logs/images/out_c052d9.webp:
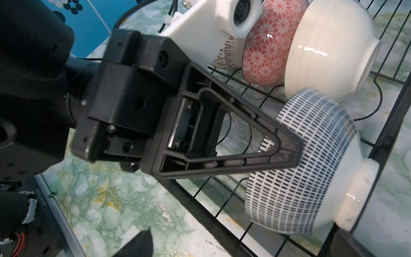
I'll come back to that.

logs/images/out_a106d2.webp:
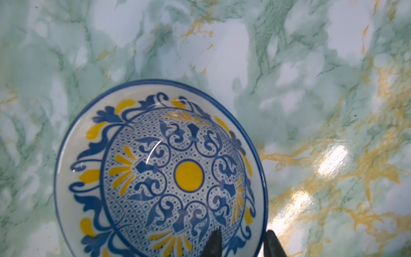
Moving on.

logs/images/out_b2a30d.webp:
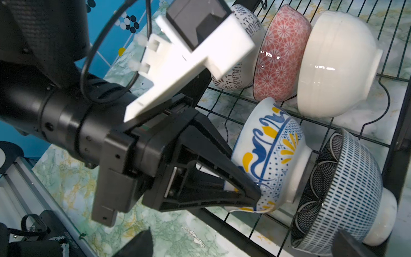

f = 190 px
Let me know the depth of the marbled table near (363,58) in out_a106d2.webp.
around 0.119 m
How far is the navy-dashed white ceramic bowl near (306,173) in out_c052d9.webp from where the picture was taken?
around 0.108 m
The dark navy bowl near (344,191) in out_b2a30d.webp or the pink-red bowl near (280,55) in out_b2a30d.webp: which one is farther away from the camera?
the pink-red bowl
